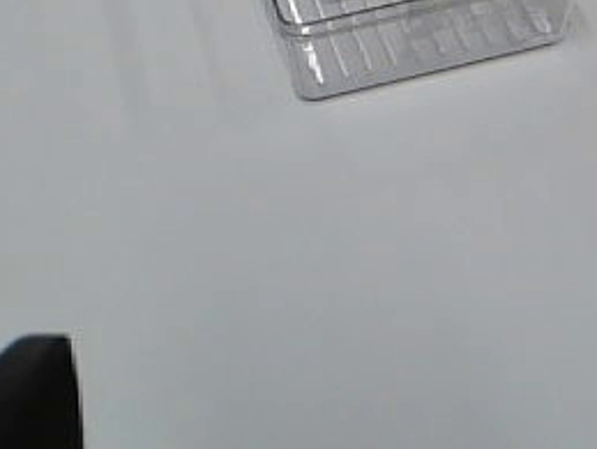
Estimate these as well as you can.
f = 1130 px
Could you estimate how far the spot at pixel 452,434 is from the camera? (in centimeters) Write numbers in words.

Thirty-nine centimetres.

If I'm looking through this camera, how far away is the spot at pixel 174,100? (in centimeters) Write numbers in words.

Forty-eight centimetres.

Measure the straight-line distance from the spot at pixel 153,431 to the spot at pixel 252,261. (in centimeters) Write numbers in words.

Seven centimetres.

From the camera, how far is the spot at pixel 153,431? (in centimeters) Write numbers in words.

Thirty-nine centimetres.

How far away from the viewer does the spot at pixel 252,261 sit? (in centimeters) Write numbers in words.

Forty-three centimetres.

I'm wondering how far the spot at pixel 379,305 is from the spot at pixel 174,100. (in centimeters) Write numbers in words.

Thirteen centimetres.

What's the depth to the spot at pixel 547,222? (in centimeters) Write numbers in words.

Forty-three centimetres.

Less than 30 centimetres between the lens and the spot at pixel 379,305?

No.

